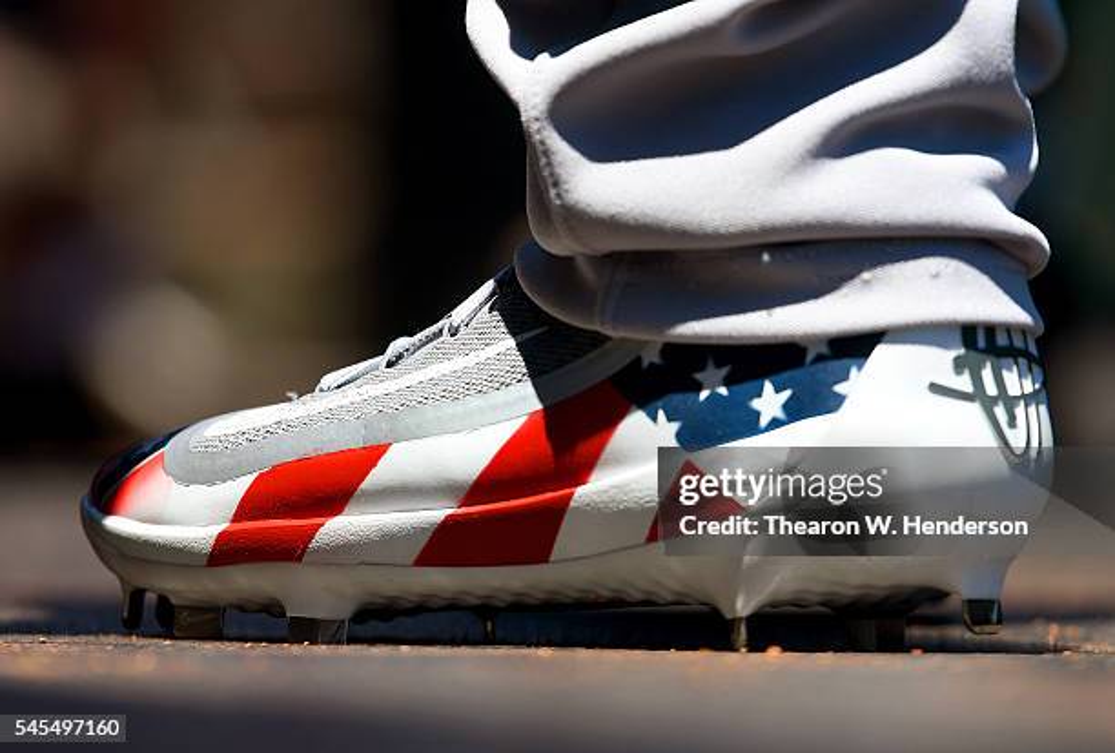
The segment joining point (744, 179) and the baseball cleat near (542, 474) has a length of 11.3 cm.
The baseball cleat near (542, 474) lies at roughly 86.8 cm from the camera.
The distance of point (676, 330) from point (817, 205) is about 5.8 cm.
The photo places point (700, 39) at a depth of 83.8 cm.
